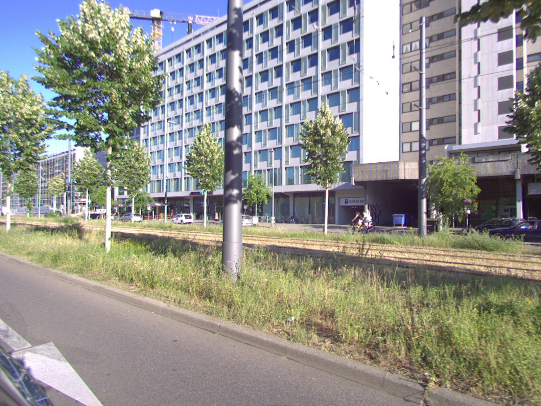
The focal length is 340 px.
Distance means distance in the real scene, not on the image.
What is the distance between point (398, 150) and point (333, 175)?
33.3m

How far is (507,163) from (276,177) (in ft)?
87.8

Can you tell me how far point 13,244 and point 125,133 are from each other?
5.36 metres

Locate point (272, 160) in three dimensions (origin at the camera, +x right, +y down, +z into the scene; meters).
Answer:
(0.27, -5.86, 47.36)

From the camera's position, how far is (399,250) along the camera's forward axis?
11.5 meters

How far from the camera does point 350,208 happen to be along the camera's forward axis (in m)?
42.0

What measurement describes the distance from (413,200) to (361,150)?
18002 millimetres

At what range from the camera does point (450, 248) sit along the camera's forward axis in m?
12.3

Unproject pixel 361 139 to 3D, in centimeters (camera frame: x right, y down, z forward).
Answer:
(1054, -704, 3831)

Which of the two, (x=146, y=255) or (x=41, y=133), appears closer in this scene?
(x=146, y=255)

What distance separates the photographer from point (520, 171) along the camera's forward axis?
2770 centimetres

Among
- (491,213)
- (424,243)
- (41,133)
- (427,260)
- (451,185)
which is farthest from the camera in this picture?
(491,213)

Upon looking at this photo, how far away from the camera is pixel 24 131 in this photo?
15.5 metres

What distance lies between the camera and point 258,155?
162ft

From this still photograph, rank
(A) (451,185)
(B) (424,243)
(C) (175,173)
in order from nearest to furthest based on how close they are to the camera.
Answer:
(B) (424,243), (A) (451,185), (C) (175,173)

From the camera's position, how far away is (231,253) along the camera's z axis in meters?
10.3

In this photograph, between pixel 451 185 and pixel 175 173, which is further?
pixel 175 173

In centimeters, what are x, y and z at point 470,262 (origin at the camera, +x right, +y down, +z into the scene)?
(530, 153, 875)

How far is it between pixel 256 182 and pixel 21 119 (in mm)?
26102

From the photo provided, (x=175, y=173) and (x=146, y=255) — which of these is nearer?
(x=146, y=255)

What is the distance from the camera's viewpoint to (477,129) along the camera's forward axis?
38.9m

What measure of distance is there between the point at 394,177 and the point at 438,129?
16.6 meters

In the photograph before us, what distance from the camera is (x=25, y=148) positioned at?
15700 millimetres
